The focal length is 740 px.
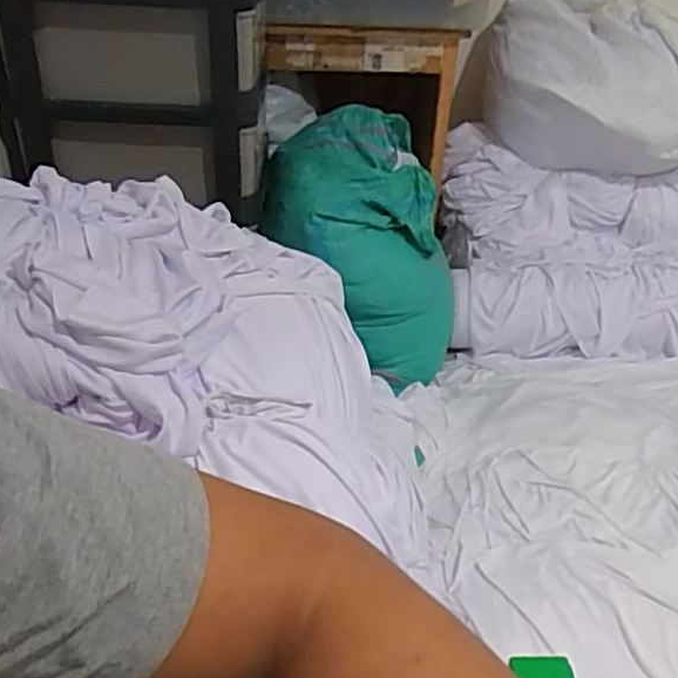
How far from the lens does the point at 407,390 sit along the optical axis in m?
1.655

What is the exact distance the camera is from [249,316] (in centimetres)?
102.4

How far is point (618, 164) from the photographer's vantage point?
74.41 inches

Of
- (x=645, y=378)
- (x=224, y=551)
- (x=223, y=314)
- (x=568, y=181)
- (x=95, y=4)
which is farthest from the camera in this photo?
(x=568, y=181)

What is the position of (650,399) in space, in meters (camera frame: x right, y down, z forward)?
(0.703, 0.136, 1.672)

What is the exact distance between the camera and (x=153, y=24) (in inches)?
52.49

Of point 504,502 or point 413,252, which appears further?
point 413,252

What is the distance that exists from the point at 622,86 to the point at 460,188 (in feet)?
1.622

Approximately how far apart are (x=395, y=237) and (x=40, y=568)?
1375 mm

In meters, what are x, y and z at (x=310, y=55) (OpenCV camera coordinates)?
(-0.069, -0.685, 1.769)

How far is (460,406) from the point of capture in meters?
1.686

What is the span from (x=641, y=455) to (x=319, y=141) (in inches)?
38.14

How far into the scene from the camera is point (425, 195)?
1.588 metres

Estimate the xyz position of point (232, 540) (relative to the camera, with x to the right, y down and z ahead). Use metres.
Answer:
(-0.045, 0.085, 0.320)

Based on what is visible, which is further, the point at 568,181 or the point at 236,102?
the point at 568,181

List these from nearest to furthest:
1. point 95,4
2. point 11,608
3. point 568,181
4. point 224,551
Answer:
point 11,608, point 224,551, point 95,4, point 568,181

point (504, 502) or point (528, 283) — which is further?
point (528, 283)

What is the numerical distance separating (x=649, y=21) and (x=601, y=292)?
0.717m

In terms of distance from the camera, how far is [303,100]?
1.881 meters

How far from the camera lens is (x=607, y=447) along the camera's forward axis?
152.0cm

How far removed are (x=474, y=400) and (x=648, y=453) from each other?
381mm

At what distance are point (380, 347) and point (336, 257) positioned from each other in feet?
0.765

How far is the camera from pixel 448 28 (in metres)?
1.698
